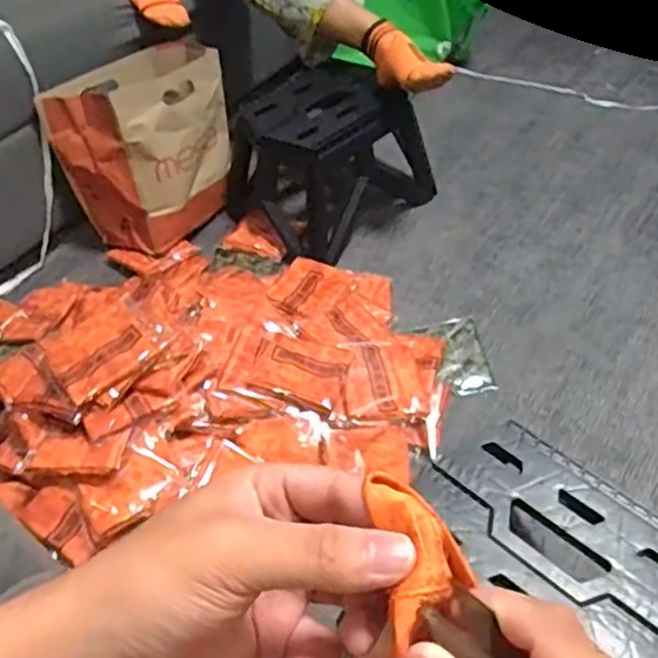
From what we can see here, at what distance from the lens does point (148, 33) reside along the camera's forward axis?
3.976 ft

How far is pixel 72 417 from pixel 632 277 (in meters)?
0.919

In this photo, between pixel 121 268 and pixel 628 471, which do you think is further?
pixel 121 268

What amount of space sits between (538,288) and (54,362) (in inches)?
30.68

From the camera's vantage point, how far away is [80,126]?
114.7 cm

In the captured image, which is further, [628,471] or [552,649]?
[628,471]

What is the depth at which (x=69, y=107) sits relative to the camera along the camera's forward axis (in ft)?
3.733

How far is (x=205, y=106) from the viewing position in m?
1.206

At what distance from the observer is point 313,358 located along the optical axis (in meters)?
0.991

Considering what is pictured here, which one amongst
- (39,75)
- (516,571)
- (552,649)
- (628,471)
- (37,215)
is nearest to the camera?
(552,649)

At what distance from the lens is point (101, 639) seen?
0.731ft

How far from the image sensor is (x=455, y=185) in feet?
4.503

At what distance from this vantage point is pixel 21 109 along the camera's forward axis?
112.3 centimetres

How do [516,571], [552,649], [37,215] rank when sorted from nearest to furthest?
[552,649] < [516,571] < [37,215]

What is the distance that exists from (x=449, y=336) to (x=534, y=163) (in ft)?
1.696

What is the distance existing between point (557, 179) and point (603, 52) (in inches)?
19.48

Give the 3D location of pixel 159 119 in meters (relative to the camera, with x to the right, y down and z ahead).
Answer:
(-0.281, -0.348, 1.129)

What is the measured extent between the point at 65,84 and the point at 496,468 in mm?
932

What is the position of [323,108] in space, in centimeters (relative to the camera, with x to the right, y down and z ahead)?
(-0.9, -37.9, 117.3)

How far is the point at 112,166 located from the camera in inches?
45.97

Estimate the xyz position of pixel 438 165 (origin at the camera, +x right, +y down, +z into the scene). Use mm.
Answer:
(228, -340, 1413)

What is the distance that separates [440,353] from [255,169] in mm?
487

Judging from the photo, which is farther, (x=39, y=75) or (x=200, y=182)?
(x=200, y=182)
